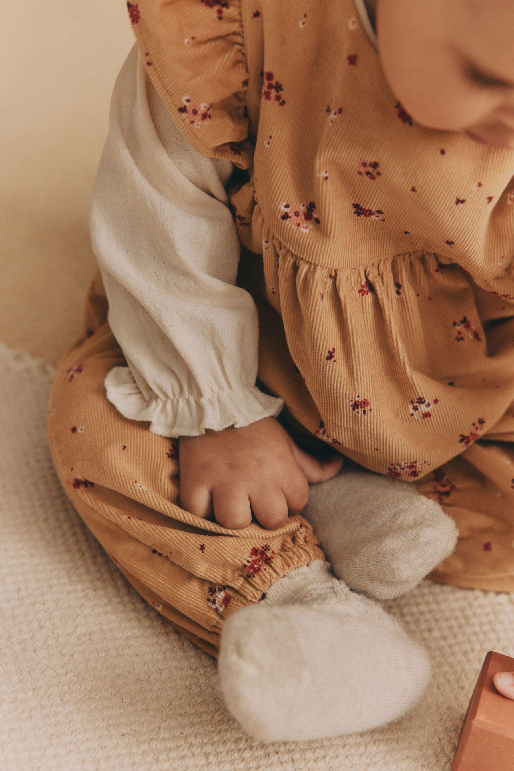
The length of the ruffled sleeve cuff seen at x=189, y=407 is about 8.6 cm.
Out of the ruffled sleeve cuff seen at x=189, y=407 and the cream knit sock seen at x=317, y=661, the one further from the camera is the ruffled sleeve cuff.
